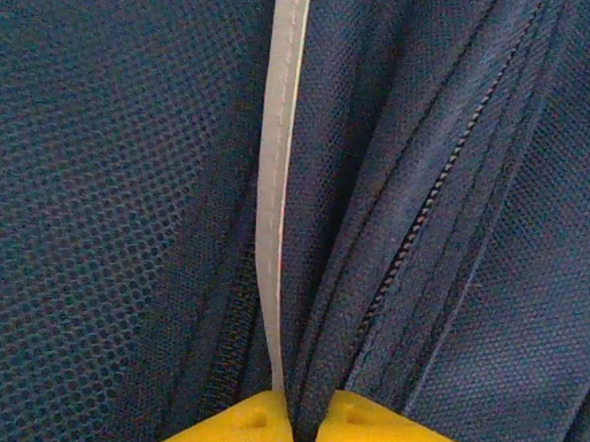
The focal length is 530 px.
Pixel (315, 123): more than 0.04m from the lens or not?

Yes.

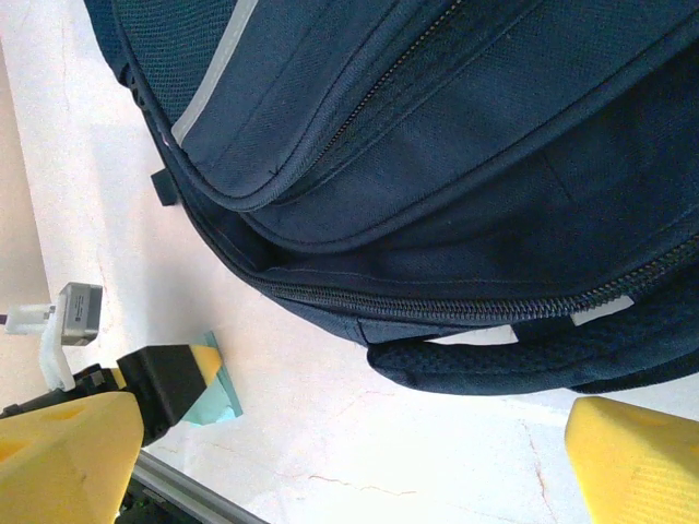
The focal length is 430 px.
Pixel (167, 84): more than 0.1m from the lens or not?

Yes.

